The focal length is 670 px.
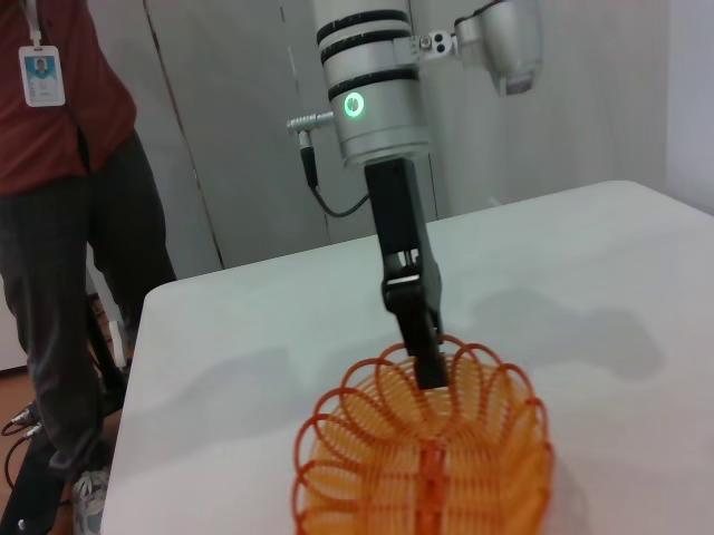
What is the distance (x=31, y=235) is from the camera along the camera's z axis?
1.24 meters

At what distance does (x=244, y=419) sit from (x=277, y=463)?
0.199ft

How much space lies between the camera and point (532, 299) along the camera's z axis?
2.036 feet

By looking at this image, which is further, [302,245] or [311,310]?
[302,245]

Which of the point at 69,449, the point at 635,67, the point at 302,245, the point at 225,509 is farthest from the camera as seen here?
the point at 302,245

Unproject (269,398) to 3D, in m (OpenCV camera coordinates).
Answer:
(-0.075, 0.102, 0.534)

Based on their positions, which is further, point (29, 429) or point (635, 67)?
point (29, 429)

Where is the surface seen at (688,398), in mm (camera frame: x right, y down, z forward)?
(223, 89, 469)

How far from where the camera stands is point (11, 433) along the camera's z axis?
1789mm

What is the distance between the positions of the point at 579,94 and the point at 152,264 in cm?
93.9

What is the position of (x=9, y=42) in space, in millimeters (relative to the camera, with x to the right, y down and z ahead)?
(-569, -364, 1092)

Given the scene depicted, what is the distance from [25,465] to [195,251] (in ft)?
2.37

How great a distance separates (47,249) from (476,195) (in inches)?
38.20

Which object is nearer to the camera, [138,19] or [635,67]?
[635,67]

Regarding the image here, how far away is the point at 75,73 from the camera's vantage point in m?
1.20

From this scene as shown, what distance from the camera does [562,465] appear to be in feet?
1.40

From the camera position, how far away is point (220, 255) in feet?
6.59

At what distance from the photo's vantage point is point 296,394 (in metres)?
0.54

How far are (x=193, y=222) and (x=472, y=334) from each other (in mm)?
1515

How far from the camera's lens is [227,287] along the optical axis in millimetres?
734

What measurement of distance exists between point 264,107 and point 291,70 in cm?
12.2

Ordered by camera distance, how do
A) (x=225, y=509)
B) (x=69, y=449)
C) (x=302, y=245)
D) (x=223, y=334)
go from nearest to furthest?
1. (x=225, y=509)
2. (x=223, y=334)
3. (x=69, y=449)
4. (x=302, y=245)

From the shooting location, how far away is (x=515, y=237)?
2.459 ft
